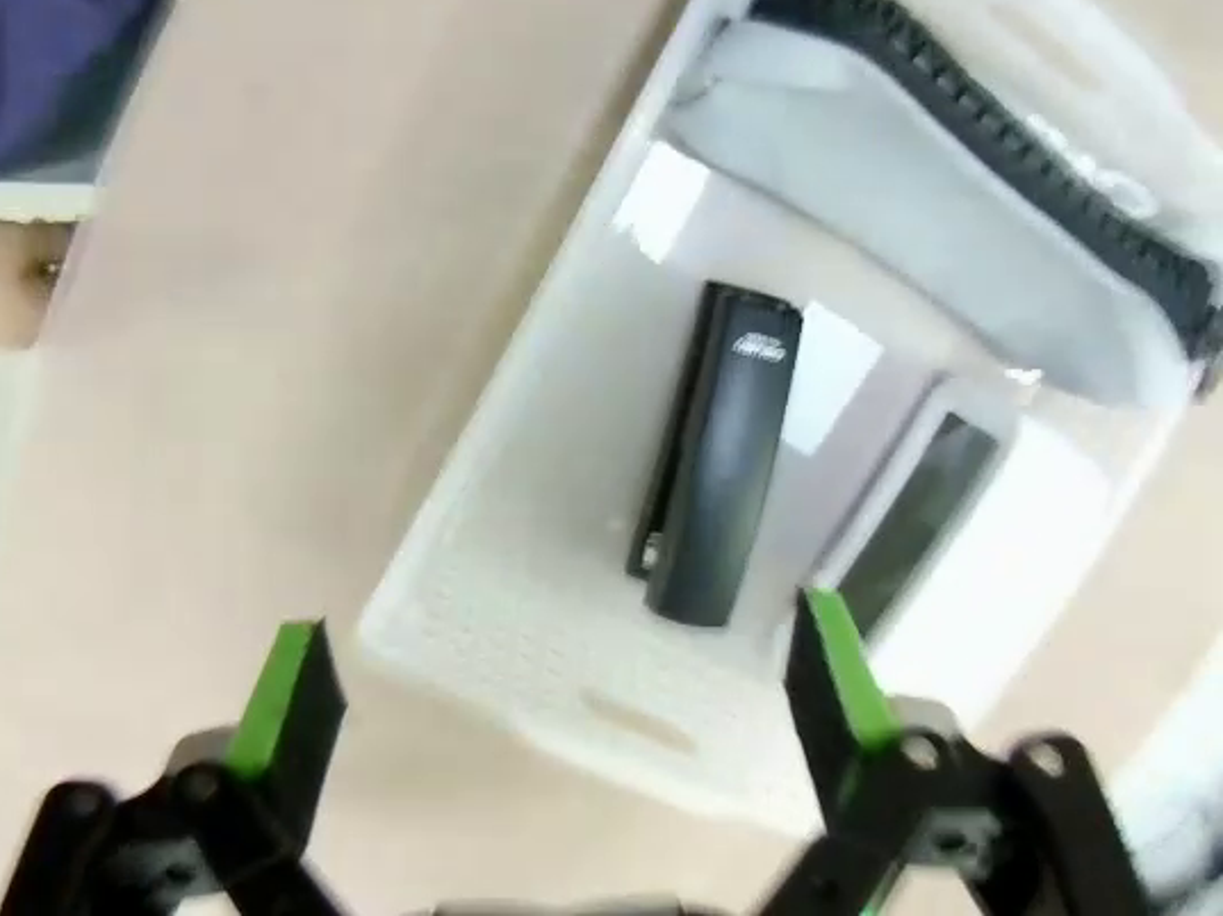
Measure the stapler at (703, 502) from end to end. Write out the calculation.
True span ≈ 12.3 cm
Edges: (671, 618), (762, 296)
Apparent span = √((762 − 671)² + (618 − 296)²) = 335 px
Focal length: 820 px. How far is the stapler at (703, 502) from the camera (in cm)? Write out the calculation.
Depth = focal length × true span / apparent span = 820 × 12.3 / 335 = 30.1 cm
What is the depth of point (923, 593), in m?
0.249
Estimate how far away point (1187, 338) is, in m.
0.201
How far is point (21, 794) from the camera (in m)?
0.378
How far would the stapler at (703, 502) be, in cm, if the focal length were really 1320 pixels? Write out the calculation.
Depth = focal length × true span / apparent span = 1320 × 12.3 / 335 = 48.5 cm
